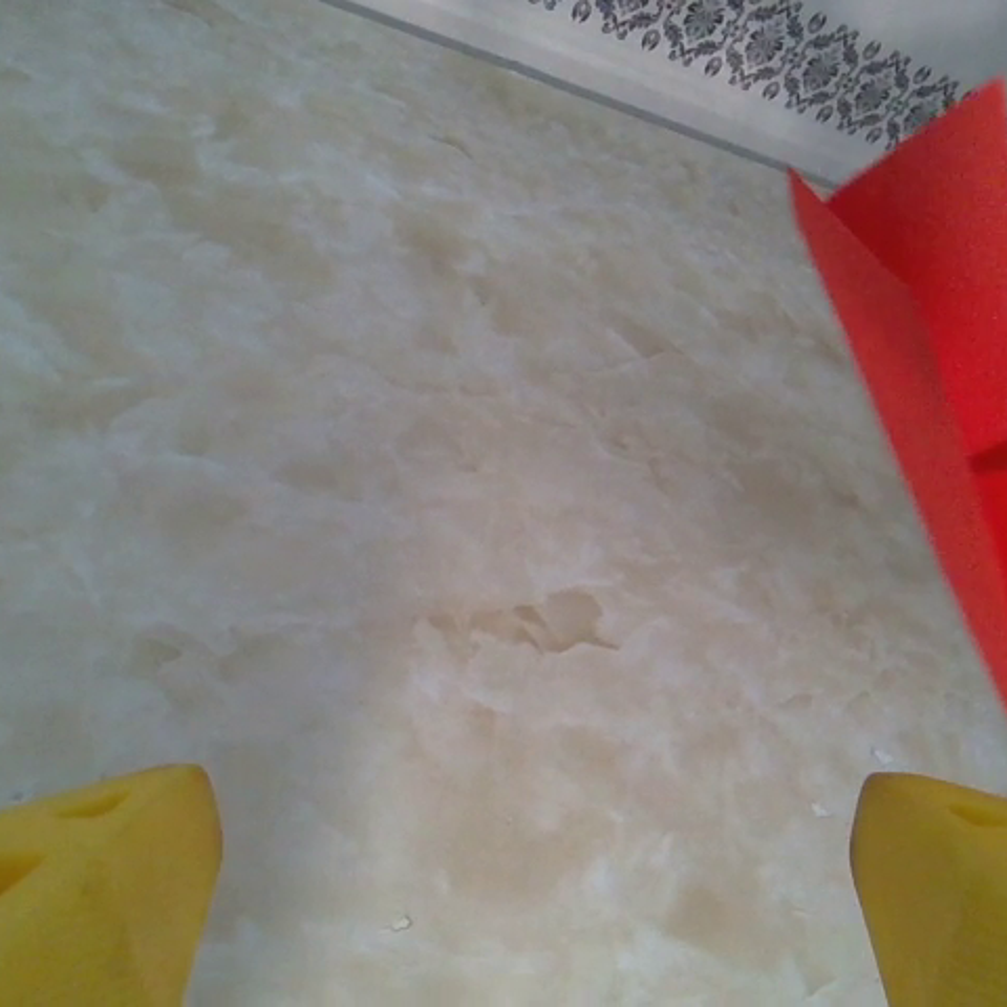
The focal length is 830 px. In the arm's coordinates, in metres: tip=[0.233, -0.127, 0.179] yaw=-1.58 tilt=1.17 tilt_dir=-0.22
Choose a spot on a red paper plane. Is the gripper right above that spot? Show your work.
Red paper plane: pixel (917, 250)
Going straight down, the gripper lands at: (244, 1002)
Offset right in the image ≈ 0.100 m
Offset up in the image ≈ 0.153 m
Image right, in the arm's axes = (cos(yaw), sin(yaw)) = (cos(-1.58), sin(-1.58)) = (-0.009, -1.000)
Image up, in the arm's axes = (-sin(yaw), cos(yaw)) = (1.000, -0.009)
Move = offset right * image right + offset up * image up = 0.100 * (-0.009, -1.000) + 0.153 * (1.000, -0.009) = (0.152, -0.101) m
New position = tip + move = (0.233, -0.127) + (0.152, -0.101) = (0.385, -0.228) m
Distance to move = sqrt(0.152^2 + (-0.101)^2) = 0.182 m
Lined up (within 0.02 m)? 0.182 >= 0.02, so no
